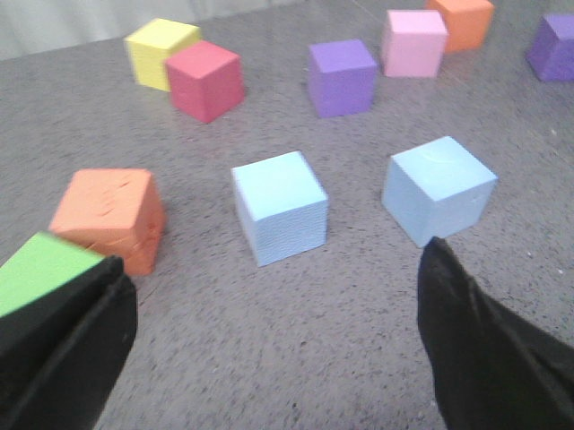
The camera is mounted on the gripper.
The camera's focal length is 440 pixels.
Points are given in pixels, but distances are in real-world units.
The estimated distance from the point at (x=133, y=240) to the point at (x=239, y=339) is eleven centimetres.
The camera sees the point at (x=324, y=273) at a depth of thirty-six centimetres.
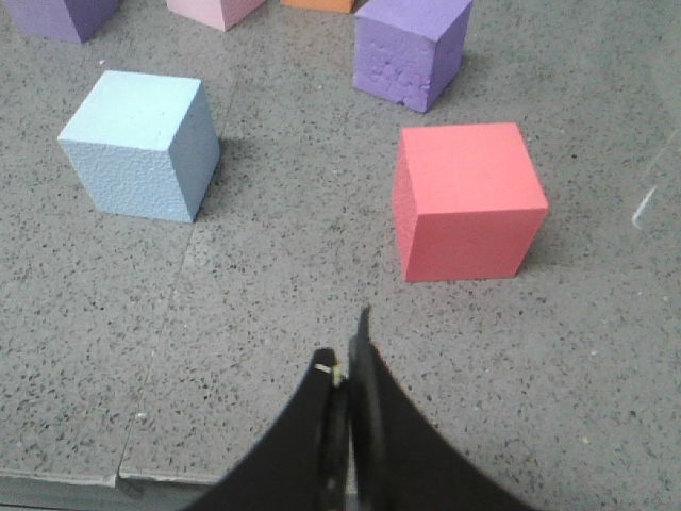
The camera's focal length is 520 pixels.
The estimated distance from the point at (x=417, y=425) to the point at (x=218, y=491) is three centimetres.
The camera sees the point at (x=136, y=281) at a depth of twenty-nine centimetres.
